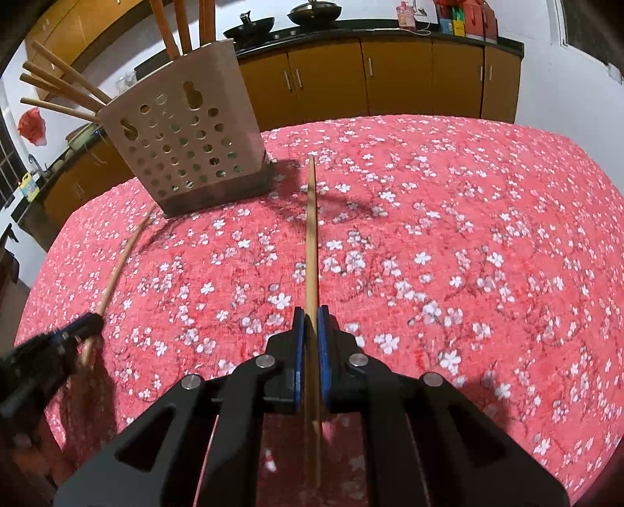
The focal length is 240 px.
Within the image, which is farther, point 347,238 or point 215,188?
point 215,188

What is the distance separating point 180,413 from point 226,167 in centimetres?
19.0

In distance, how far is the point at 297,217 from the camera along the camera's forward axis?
0.611 ft

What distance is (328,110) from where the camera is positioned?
115.4cm

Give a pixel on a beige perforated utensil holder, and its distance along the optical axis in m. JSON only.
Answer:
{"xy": [187, 144], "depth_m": 0.167}

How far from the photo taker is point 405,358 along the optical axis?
0.107 m

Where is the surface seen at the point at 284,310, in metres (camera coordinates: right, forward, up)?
(-0.016, 0.138, -0.033)

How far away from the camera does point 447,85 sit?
977 mm

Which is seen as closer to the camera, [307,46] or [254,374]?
[254,374]

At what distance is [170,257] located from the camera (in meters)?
0.186

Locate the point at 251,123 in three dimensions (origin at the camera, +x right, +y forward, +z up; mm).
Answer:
(-53, 185, 113)

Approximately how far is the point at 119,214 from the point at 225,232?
0.235 meters

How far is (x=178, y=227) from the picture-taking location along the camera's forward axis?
0.696ft

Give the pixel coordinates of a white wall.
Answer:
[566,90]

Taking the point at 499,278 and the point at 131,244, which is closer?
the point at 499,278

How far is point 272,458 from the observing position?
0.280ft

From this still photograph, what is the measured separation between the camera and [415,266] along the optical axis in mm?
139

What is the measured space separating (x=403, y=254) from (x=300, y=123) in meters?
1.289

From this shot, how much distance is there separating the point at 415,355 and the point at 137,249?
0.863 ft
